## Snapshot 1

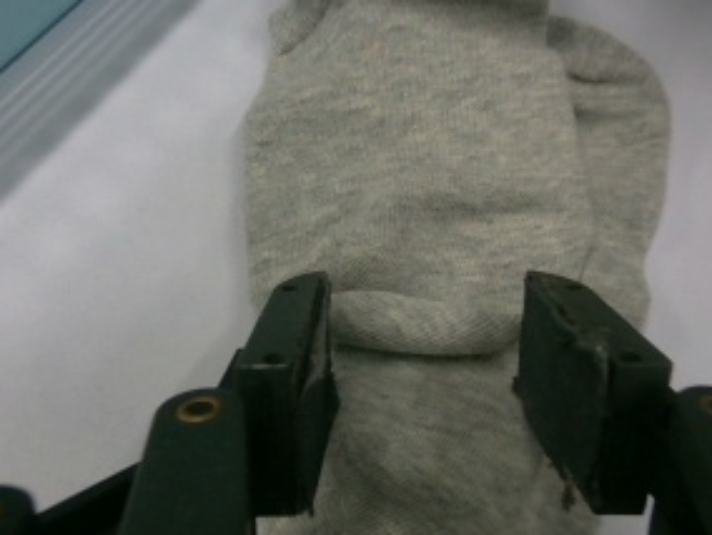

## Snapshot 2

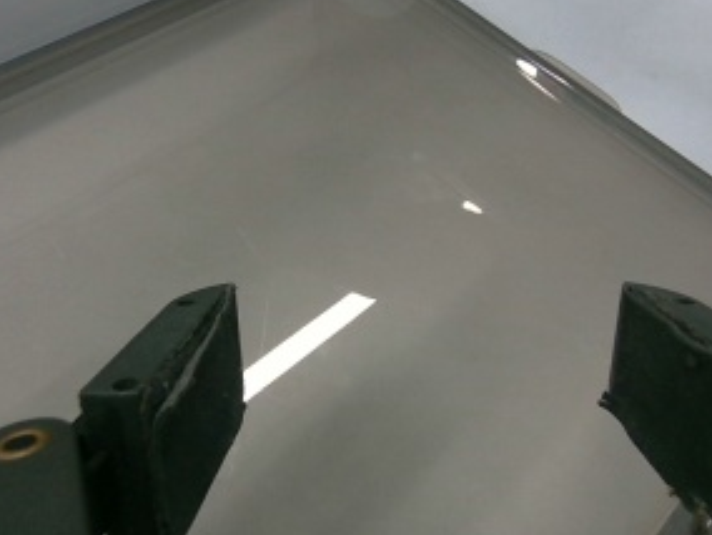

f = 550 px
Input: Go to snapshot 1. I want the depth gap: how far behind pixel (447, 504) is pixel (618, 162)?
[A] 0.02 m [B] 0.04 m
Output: B
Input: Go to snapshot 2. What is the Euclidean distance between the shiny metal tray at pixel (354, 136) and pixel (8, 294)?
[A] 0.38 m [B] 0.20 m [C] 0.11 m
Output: C
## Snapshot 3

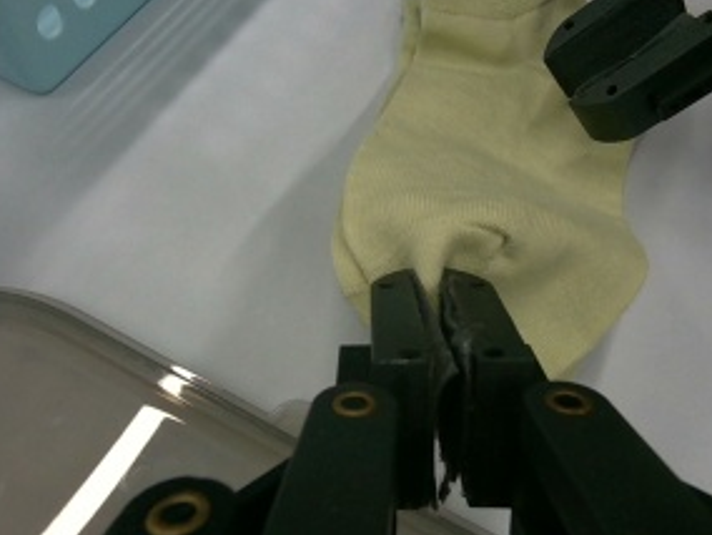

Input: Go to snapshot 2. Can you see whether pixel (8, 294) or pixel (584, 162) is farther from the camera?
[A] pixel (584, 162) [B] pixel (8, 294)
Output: A
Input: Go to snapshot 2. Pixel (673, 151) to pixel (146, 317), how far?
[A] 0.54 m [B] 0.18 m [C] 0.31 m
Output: B
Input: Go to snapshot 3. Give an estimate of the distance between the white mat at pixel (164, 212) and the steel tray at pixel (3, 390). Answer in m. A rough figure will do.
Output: 0.06 m.
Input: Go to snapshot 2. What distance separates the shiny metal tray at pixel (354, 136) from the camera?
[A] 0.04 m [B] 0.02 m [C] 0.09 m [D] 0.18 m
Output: D
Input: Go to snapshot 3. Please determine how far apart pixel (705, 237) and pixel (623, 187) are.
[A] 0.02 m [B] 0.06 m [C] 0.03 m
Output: C
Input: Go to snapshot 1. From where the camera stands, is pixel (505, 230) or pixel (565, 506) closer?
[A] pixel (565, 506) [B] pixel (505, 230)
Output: A
